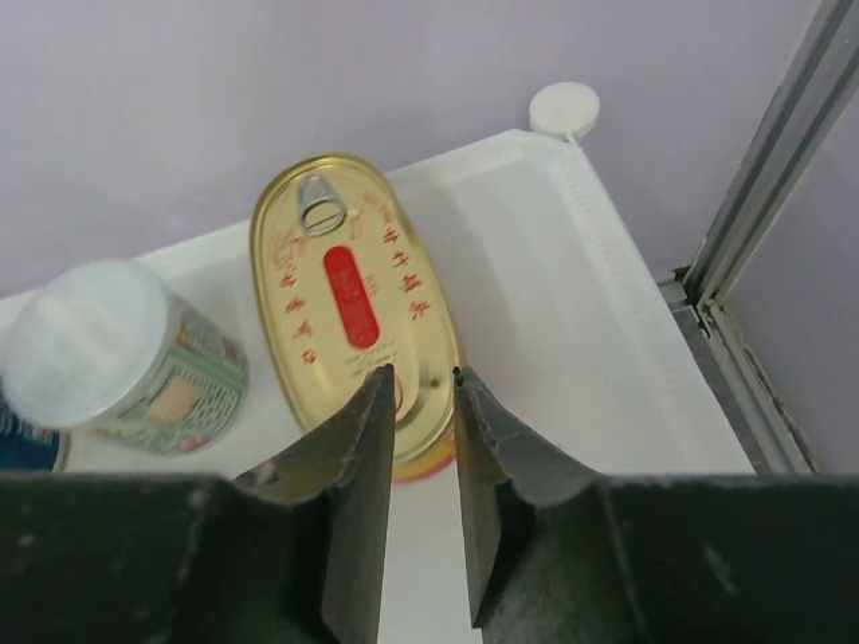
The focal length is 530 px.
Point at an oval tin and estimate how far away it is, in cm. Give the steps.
Pixel: (350, 298)
Endpoints: (269, 350), (441, 293)
Size in pixels = sqrt((441 - 269)**2 + (350 - 293)**2) = 181 px
Physical size ~ 7.1 cm
Distance = focal length * physical size / size in pixels = 530 * 7.1 / 181 = 20.8 cm
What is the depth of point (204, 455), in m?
0.236
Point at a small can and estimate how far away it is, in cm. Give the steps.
Pixel: (112, 358)
Endpoints: (109, 439), (150, 270)
Size in pixels = sqrt((150 - 109)**2 + (439 - 270)**2) = 174 px
Physical size ~ 6.7 cm
Distance = focal length * physical size / size in pixels = 530 * 6.7 / 174 = 20.4 cm
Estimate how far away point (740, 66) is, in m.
0.323
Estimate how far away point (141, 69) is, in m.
0.237
